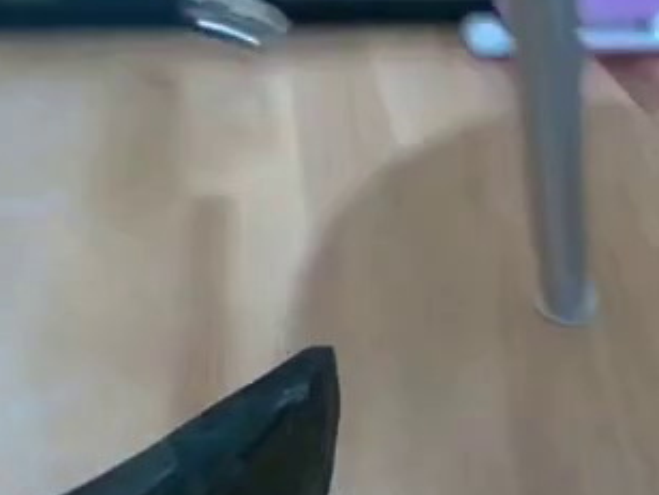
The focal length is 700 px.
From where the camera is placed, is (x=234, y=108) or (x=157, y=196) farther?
(x=234, y=108)

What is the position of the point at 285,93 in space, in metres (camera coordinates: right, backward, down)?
(-0.019, -0.347, -0.075)

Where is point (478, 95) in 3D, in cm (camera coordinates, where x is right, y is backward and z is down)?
(7.5, -34.0, -7.7)

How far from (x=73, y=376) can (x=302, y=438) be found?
147mm

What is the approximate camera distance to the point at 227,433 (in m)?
0.076

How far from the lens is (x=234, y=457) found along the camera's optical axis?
7.0cm

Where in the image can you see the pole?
(542, 84)

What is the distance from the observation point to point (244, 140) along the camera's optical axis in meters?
0.314

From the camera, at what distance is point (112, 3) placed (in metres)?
0.394

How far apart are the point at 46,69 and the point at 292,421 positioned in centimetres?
33.3

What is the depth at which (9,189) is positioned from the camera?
0.951 ft

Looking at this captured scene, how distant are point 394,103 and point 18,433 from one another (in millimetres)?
213

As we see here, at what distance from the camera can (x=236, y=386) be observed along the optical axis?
207mm

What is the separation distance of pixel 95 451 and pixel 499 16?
32.2cm

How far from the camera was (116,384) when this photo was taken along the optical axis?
0.693 ft

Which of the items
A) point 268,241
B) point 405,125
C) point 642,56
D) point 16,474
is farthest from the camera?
point 642,56

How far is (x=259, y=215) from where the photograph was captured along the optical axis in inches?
10.67

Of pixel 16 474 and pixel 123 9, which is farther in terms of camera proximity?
pixel 123 9
